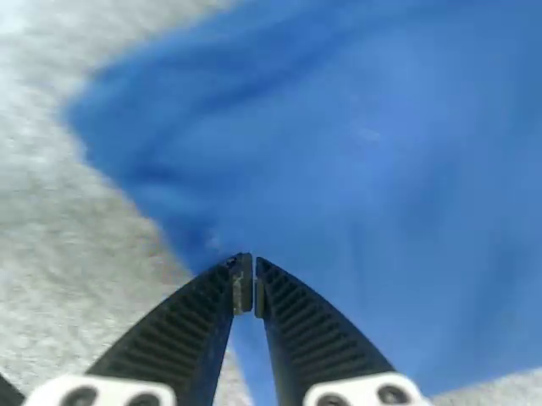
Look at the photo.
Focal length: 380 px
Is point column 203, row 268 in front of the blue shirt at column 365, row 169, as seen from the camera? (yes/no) no
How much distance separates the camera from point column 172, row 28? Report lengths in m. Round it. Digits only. 0.12
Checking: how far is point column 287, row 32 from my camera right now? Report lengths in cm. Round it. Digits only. 12
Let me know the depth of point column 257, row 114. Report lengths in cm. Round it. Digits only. 13
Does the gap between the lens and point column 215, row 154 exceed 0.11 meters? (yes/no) yes
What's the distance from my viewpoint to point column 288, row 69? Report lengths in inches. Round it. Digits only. 5
